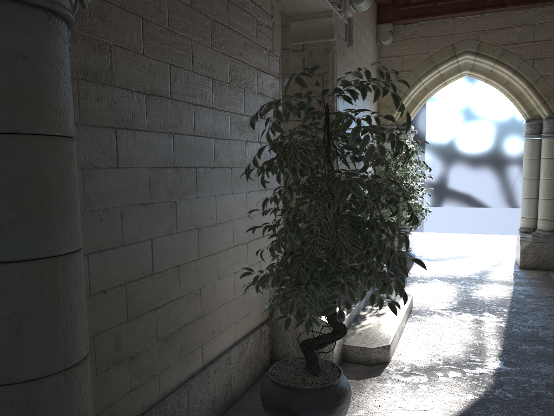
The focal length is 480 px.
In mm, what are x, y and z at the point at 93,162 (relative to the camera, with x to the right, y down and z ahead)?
(-592, -220, 1550)

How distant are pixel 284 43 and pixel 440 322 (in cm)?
270

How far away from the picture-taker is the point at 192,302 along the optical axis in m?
2.14

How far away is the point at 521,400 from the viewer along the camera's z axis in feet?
8.20

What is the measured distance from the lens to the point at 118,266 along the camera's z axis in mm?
1675

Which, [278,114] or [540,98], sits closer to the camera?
[278,114]

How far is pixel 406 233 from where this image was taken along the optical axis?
6.71ft

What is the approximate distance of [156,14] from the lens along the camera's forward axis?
71.9 inches

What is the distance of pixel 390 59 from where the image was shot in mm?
5941

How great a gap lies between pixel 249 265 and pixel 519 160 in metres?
6.04

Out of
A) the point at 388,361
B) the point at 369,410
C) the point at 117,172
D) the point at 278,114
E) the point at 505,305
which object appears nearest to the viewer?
the point at 117,172

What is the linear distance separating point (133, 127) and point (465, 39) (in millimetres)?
5087

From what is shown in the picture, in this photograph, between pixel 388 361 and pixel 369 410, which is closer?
pixel 369 410

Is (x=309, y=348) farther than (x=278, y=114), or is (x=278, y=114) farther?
(x=309, y=348)

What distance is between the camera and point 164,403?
6.34ft

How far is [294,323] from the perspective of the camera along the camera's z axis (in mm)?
2895

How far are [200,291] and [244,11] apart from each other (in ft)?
4.83

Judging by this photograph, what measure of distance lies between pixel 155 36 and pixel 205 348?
137 cm

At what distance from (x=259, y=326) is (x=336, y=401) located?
90 cm

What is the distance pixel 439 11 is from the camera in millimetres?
5551

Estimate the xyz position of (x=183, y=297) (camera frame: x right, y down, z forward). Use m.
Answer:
(-0.40, 0.29, 2.07)

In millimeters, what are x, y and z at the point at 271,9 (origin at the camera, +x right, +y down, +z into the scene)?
(-34, -1306, 2837)

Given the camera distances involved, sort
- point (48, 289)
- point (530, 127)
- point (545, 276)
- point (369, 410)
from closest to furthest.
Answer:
point (48, 289)
point (369, 410)
point (545, 276)
point (530, 127)
